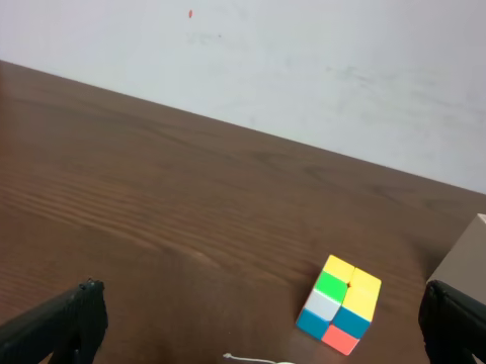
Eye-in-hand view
Width-wise, the cube at (335,316) comes in at 49 mm.
The cube at (335,316) lies at roughly 260 mm from the camera.
